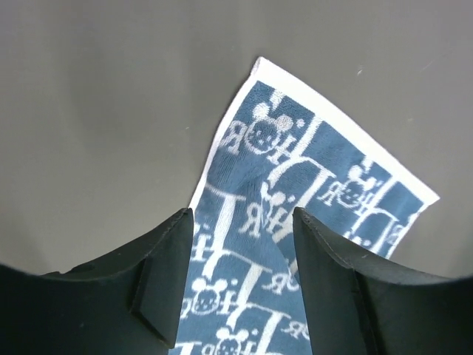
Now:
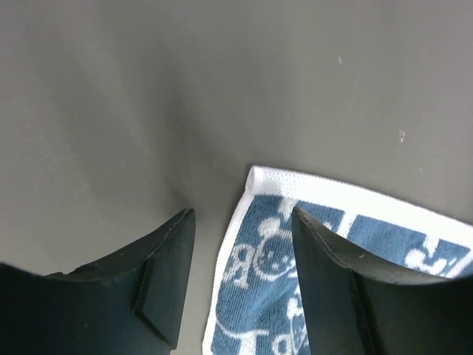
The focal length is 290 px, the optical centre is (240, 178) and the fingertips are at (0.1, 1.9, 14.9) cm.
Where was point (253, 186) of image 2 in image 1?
[257, 72]
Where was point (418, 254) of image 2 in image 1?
[358, 170]
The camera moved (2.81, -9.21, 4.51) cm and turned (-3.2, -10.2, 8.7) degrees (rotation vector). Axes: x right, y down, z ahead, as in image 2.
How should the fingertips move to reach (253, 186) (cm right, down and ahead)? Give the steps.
Same point in image 1: (257, 72)
Lens distortion: small
Corrected for the turn = (257, 72) rotated by (3.2, 10.2, -8.7) degrees = (292, 45)
Parallax in y = 45 - 186 = -141 px
Pixels from centre = 45 - 178 = -133 px
Depth = (focal length * move down - pixels from centre * move ahead) / parallax = (290 * (-9.21) - (-133) * 4.51) / (-141) = (-2670.9 - (-599.83)) / (-141) = -2071.07 / (-141) = 14.7 cm
Right of the camera = (x - centre x) * depth / focal length = (253 - 240) * 14.7 / 290 = 0.7 cm
Down from the camera = (y - centre y) * depth / focal length = (186 - 178) * 14.7 / 290 = 0.4 cm
From the fingertips = (right, down, depth) - fingertips = (0.7, 0.4, 14.7) - (0.1, 1.9, 14.9) = (0.6, -1.5, -0.2) cm
Between the fingers? maybe
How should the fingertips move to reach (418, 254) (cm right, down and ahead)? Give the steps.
Same point in image 1: (358, 170)
Lens distortion: small
Corrected for the turn = (358, 170) rotated by (3.2, 10.2, -8.7) degrees = (420, 128)
Parallax in y = 128 - 254 = -126 px
Pixels from centre = 128 - 178 = -50 px
Depth = (focal length * move down - pixels from centre * move ahead) / parallax = (290 * (-9.21) - (-50) * 4.51) / (-126) = (-2670.9 - (-225.5)) / (-126) = -2445.4 / (-126) = 19.4 cm
Right of the camera ~ 12.1 cm
Down from the camera ~ 5.2 cm
From the fingertips = (right, down, depth) - fingertips = (12.1, 5.2, 19.4) - (0.1, 1.9, 14.9) = (12.0, 3.3, 4.5) cm
Between the fingers? no
